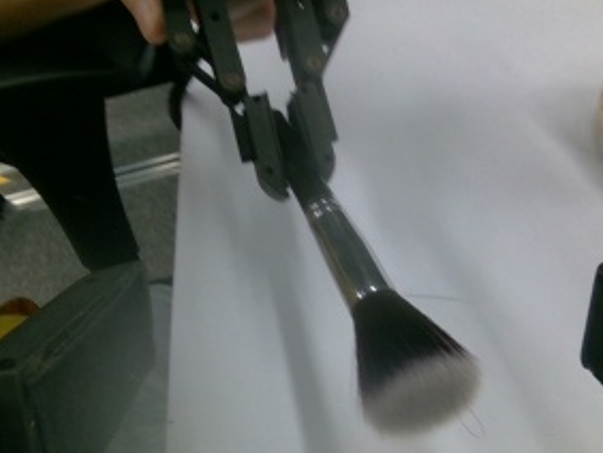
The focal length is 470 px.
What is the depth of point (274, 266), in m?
0.26
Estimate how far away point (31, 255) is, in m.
1.22
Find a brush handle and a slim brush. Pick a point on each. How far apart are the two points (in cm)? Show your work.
Brush handle: pixel (353, 268), depth ~ 12.5 cm
Slim brush: pixel (418, 372), depth ~ 9.2 cm
Difference across the image ~ 2.2 cm
Depth difference = 12.5 - 9.2 = 3.3 cm
Total distance = sqrt(difference across the image**2 + depth difference**2) = sqrt(2.2**2 + 3.3**2) = 4.0 cm
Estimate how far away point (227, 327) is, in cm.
24.3
